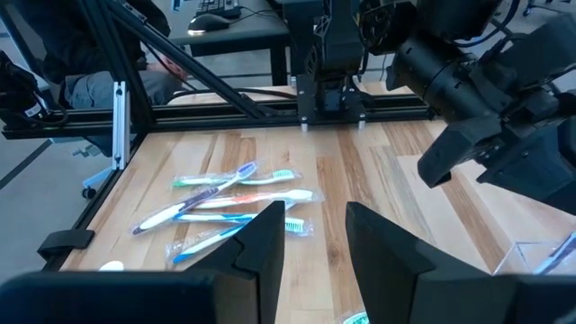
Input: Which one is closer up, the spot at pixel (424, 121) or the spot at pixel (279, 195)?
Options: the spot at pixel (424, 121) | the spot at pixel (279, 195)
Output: the spot at pixel (279, 195)
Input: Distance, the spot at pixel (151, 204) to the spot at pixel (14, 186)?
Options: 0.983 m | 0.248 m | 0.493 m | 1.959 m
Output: 1.959 m
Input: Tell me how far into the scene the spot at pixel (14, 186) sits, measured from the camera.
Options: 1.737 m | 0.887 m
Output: 1.737 m
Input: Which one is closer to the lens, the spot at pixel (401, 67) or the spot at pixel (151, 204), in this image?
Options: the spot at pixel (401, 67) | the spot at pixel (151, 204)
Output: the spot at pixel (401, 67)
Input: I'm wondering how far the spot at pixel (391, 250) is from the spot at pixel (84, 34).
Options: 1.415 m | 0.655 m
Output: 1.415 m
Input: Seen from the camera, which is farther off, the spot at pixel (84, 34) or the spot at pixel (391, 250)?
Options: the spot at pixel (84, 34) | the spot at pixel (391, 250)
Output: the spot at pixel (84, 34)
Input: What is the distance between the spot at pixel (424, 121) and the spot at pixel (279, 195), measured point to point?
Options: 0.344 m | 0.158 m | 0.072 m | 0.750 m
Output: 0.344 m
